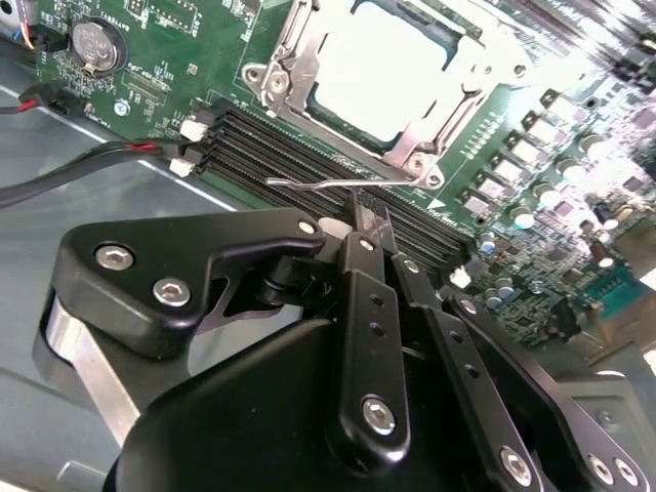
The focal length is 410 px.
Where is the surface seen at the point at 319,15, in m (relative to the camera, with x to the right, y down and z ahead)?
(-0.003, -0.086, 0.151)

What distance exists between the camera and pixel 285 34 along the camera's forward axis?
15.8 centimetres

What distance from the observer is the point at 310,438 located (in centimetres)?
6.3

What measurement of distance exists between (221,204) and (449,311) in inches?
5.29

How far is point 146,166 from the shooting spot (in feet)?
0.66

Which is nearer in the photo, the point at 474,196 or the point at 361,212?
the point at 361,212

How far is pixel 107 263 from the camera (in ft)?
0.23

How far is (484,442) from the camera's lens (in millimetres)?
67

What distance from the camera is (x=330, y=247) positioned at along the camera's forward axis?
122 millimetres

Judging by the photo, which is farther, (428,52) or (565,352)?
(565,352)

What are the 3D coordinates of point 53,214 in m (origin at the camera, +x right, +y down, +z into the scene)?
(-0.107, -0.011, 0.157)

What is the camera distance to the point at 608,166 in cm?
17.1

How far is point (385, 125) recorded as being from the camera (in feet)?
0.56

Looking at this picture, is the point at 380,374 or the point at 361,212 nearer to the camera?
the point at 380,374

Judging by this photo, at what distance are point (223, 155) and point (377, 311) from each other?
0.13 metres

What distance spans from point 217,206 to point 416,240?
10.3cm

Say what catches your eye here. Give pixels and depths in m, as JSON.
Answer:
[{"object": "thin lever", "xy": [309, 187], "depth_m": 0.199}, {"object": "motherboard", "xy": [165, 62], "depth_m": 0.178}, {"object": "cover", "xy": [436, 127], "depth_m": 0.168}]

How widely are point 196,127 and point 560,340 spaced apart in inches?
8.29
